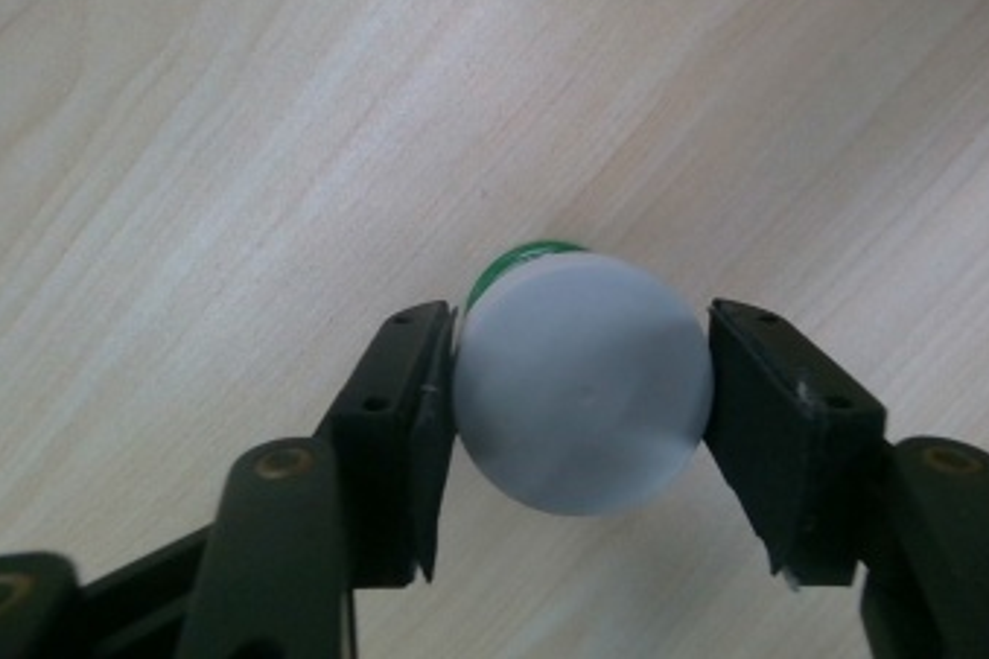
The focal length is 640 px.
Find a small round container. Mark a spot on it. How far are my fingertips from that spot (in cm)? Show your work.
Where the fingertips would meet: pixel (573, 351), depth ~ 11.4 cm
Small round container: pixel (582, 360), depth ~ 8.9 cm
Forward = object depth - fingertip depth = 8.9 - 11.4 = -2.5 cm
Right of the fingertips ~ -0.1 cm
Down from the fingertips ~ 0.0 cm
Total distance = sqrt(forward**2 + right**2 + down**2) = sqrt((-2.5)**2 + (-0.1)**2 + 0.0**2) = 2.5 cm
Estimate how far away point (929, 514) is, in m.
0.06
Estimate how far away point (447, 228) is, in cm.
14.3
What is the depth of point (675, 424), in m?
0.09
